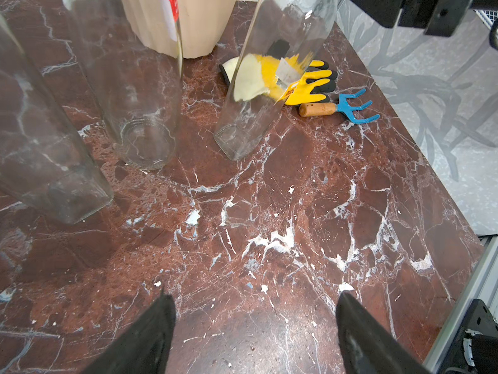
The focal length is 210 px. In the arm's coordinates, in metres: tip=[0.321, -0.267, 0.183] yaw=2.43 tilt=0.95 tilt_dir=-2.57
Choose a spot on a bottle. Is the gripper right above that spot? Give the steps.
Bottle: pixel (22, 150)
Spot straight below the gripper: (199, 294)
Gap right in the image ~ -0.124 m
Gap up in the image ~ 0.072 m
Image right, in the arm's axes = (cos(yaw), sin(yaw)) = (cos(2.43), sin(2.43)) = (-0.757, 0.653)
Image up, in the arm's axes = (-sin(yaw), cos(yaw)) = (-0.653, -0.757)
Move = gap right * image right + gap up * image up = -0.124 * (-0.757, 0.653) + 0.072 * (-0.653, -0.757) = (0.047, -0.135) m
Goal = tip + move = (0.321, -0.267) + (0.047, -0.135) = (0.368, -0.402) m
Distance to move = sqrt(0.047**2 + (-0.135)**2) = 0.143 m
Lined up (within 0.02 m)? 0.143 >= 0.02, so no
